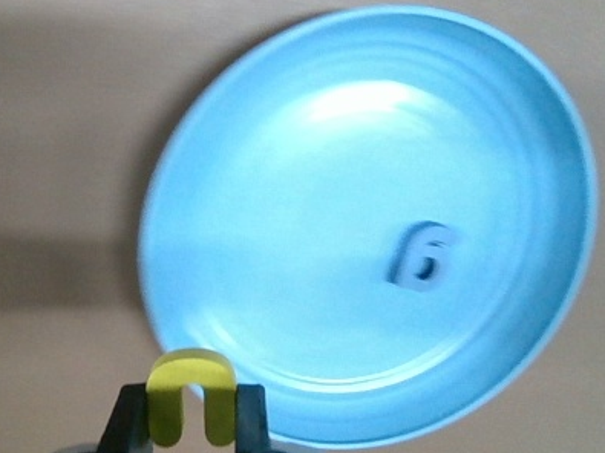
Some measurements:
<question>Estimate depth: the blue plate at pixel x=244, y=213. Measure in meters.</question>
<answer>Roughly 0.252 m from the viewpoint.</answer>
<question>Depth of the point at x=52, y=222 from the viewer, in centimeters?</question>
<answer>I'd say 23.7 cm.</answer>
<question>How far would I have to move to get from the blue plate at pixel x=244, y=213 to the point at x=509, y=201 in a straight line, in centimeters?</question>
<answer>Just about 12.3 cm.</answer>
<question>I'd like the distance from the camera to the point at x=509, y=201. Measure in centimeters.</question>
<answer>That's 28.4 cm.</answer>
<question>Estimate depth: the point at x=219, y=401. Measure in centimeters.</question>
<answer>15.2 cm or so.</answer>
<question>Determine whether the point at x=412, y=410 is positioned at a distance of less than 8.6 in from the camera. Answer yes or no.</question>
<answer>no</answer>
